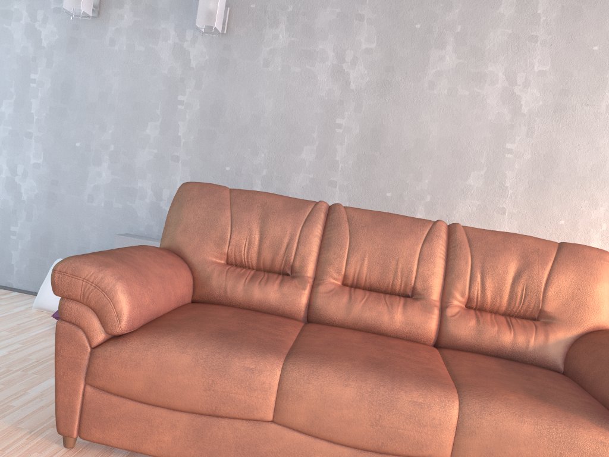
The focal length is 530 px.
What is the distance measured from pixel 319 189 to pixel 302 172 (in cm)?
15

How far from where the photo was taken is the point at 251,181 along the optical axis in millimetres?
3421

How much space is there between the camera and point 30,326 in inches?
117

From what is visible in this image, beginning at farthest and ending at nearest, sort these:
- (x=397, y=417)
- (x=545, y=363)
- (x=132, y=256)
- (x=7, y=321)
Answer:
(x=7, y=321) > (x=545, y=363) > (x=132, y=256) > (x=397, y=417)

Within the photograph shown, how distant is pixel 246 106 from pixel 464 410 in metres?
2.41

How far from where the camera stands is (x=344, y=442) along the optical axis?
1636mm

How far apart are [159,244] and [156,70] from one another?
45.2 inches

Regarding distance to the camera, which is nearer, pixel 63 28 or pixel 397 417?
pixel 397 417

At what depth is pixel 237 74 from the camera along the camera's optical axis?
3.40m

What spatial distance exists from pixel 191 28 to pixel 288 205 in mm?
1672

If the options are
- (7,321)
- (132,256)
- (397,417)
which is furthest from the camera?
(7,321)

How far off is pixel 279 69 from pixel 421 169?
1.10 m

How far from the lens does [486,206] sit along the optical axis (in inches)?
128

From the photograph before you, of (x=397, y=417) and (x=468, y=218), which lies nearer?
(x=397, y=417)

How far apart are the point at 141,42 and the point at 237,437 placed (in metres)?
2.74

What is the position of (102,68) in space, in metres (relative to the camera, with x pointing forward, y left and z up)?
(3.51, 1.35, 1.06)

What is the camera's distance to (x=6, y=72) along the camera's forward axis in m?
3.60

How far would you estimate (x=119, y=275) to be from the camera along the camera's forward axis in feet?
5.76

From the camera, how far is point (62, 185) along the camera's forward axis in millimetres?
3584

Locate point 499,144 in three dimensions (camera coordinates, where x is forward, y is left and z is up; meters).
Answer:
(3.22, -1.19, 0.51)

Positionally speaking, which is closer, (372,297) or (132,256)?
(132,256)

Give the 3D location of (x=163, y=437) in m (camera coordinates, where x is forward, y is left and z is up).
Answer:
(1.72, 0.46, -0.68)

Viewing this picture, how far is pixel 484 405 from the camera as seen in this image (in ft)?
5.29
